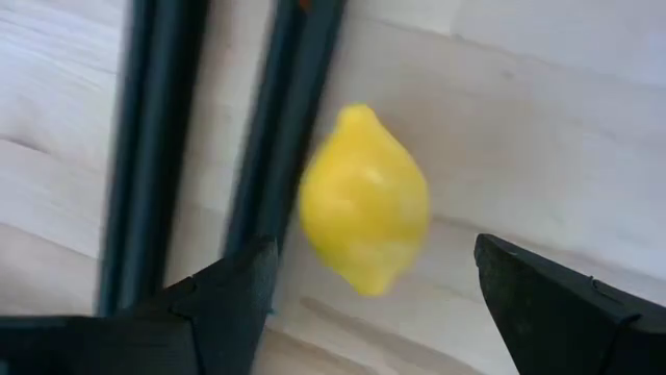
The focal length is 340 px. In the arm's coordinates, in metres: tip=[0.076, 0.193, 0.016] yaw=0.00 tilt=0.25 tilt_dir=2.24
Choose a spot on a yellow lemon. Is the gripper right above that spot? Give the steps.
Yellow lemon: pixel (363, 198)
Going straight down, the gripper lands at: (367, 249)
Gap right in the image ~ -0.001 m
Gap up in the image ~ 0.018 m
Image right, in the arm's axes = (cos(yaw), sin(yaw)) = (cos(0.00), sin(0.00)) = (1.000, 0.000)
Image up, in the arm's axes = (-sin(yaw), cos(yaw)) = (0.000, 1.000)
Move = gap right * image right + gap up * image up = -0.001 * (1.000, 0.000) + 0.018 * (0.000, 1.000) = (-0.001, 0.018) m
Goal = tip + move = (0.076, 0.193) + (-0.001, 0.018) = (0.075, 0.211) m
Length of the move = sqrt((-0.001)**2 + 0.018**2) = 0.018 m
Lined up (within 0.02 m)? 0.018 < 0.02, so yes
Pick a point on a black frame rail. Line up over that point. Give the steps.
Black frame rail: pixel (156, 156)
Going straight down, the gripper lands at: (367, 249)
Gap right in the image ~ -0.089 m
Gap up in the image ~ 0.029 m
Image right, in the arm's axes = (cos(yaw), sin(yaw)) = (cos(0.00), sin(0.00)) = (1.000, 0.000)
Image up, in the arm's axes = (-sin(yaw), cos(yaw)) = (0.000, 1.000)
Move = gap right * image right + gap up * image up = -0.089 * (1.000, 0.000) + 0.029 * (0.000, 1.000) = (-0.089, 0.029) m
Goal = tip + move = (0.076, 0.193) + (-0.089, 0.029) = (-0.013, 0.222) m
Length of the move = sqrt((-0.089)**2 + 0.029**2) = 0.094 m
Lined up already (within 0.02 m)? 0.094 >= 0.02, so no
